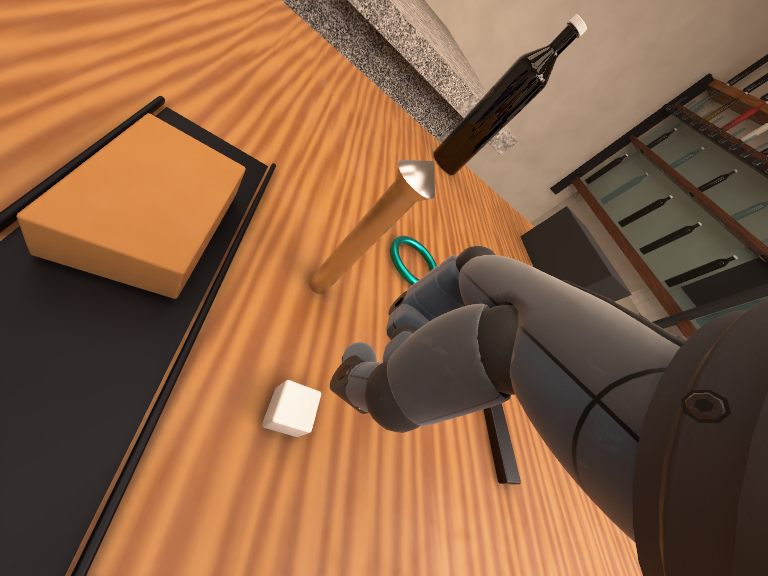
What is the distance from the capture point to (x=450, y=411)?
2.95 inches

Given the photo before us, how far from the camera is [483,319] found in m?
0.072

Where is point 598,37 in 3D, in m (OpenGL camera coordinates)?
(2.209, 2.579, -2.852)

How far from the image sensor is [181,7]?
0.352m

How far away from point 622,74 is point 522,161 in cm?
123.4

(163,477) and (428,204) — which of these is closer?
(163,477)

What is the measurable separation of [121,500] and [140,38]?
406 millimetres

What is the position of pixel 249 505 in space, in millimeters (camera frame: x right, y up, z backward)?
(-77, -124, -158)

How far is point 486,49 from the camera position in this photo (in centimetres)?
293.2

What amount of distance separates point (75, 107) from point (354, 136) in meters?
0.348

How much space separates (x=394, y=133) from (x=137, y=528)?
2.208 feet

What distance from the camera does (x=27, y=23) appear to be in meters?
0.217

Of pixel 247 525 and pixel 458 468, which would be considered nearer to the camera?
pixel 247 525

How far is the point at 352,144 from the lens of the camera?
0.458 metres

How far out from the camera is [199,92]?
297 mm

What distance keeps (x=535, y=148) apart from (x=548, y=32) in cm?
122.8

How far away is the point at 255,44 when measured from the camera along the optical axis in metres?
0.423

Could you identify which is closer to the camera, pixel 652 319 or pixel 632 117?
pixel 652 319

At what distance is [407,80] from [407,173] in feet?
3.843

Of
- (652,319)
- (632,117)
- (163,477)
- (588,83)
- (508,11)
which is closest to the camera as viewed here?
(163,477)

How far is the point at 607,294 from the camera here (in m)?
0.662

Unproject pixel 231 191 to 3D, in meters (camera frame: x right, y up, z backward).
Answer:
(-0.118, 0.075, -0.214)

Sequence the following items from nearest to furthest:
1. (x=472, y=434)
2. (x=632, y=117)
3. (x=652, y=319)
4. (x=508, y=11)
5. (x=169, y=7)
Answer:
1. (x=472, y=434)
2. (x=169, y=7)
3. (x=508, y=11)
4. (x=652, y=319)
5. (x=632, y=117)
